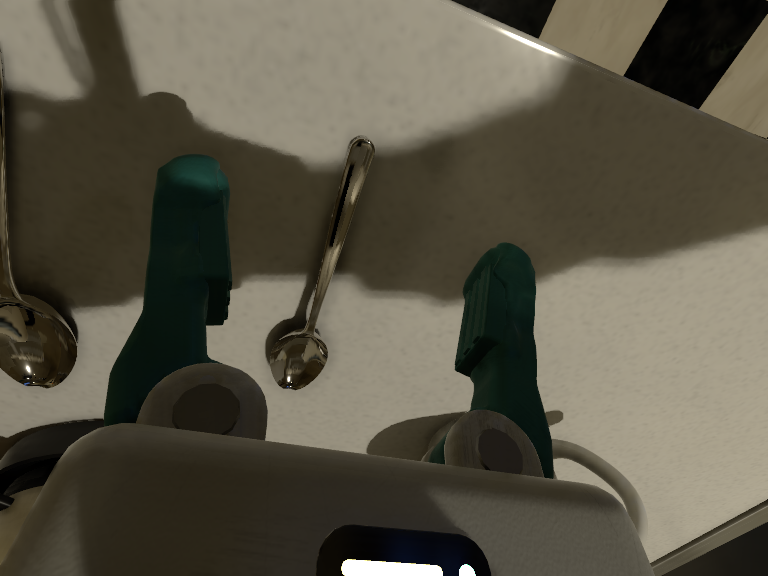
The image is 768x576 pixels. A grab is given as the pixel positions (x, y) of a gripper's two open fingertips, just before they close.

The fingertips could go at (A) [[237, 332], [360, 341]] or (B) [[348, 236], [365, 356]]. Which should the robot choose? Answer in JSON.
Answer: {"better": "A", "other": "slips"}

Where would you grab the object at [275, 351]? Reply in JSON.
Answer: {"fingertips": [[281, 297], [345, 305]]}

